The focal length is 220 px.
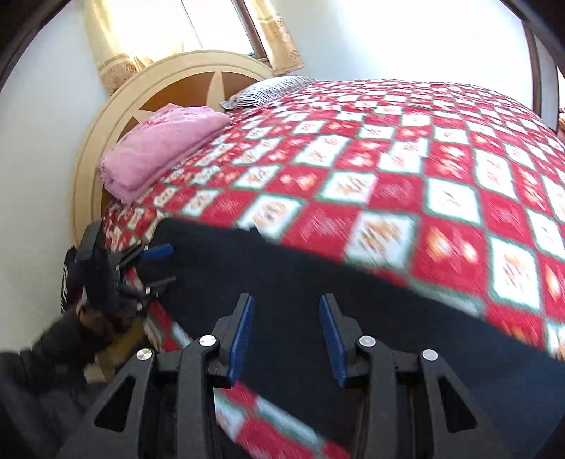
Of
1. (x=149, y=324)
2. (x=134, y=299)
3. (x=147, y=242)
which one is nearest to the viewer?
(x=134, y=299)

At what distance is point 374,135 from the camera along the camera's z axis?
16.43 inches

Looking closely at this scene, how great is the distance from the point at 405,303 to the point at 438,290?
45 mm

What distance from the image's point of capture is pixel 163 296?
283 millimetres

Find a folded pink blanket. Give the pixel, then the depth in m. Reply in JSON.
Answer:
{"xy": [159, 148], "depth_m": 0.649}

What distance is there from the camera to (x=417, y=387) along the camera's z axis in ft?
0.173

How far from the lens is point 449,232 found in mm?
204

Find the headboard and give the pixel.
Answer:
[117,106]

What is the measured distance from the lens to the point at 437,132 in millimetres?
352

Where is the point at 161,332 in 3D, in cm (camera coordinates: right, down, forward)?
(-18.2, 13.2, 26.4)

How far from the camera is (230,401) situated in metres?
0.178

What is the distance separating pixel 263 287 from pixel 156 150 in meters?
0.720

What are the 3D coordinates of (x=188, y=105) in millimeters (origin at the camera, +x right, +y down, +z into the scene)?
(-575, -823, 1012)

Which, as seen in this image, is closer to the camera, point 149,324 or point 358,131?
point 149,324

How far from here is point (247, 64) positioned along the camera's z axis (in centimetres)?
115.8

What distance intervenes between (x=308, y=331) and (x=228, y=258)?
0.467 feet

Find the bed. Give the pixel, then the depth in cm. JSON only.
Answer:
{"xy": [441, 148], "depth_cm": 31.2}

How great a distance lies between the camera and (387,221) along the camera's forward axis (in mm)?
250

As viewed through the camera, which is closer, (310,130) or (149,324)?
(149,324)

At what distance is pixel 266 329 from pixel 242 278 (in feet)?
0.236
